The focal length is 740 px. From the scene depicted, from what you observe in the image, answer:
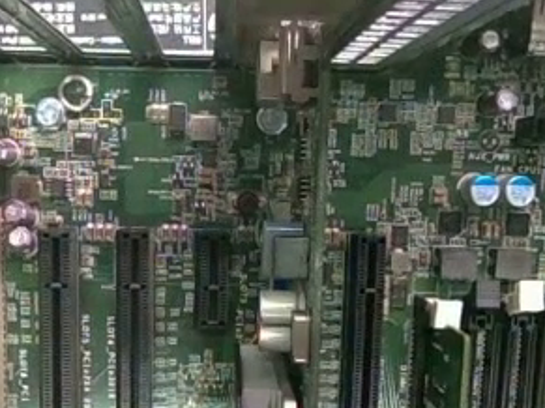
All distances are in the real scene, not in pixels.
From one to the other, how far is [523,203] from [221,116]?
0.083 meters

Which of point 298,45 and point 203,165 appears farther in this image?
point 203,165

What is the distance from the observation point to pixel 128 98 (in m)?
0.196

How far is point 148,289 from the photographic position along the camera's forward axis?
7.74 inches

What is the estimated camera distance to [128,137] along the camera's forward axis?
0.643 ft

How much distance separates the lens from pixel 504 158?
0.204 meters

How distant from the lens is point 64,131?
195 millimetres

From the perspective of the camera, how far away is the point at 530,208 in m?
0.205

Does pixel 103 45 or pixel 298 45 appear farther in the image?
pixel 103 45

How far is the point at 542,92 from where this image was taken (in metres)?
0.204

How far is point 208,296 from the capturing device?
0.642ft

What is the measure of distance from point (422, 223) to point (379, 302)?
0.081 ft

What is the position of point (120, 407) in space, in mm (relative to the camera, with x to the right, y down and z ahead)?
(-42, 56, 198)

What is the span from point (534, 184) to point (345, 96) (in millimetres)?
55

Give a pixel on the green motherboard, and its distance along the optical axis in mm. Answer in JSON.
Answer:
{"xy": [182, 158], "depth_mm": 198}

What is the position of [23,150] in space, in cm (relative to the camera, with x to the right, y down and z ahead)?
(-6.6, -1.4, 19.3)

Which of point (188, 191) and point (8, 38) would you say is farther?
point (188, 191)

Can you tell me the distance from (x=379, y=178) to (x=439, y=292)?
3.6cm
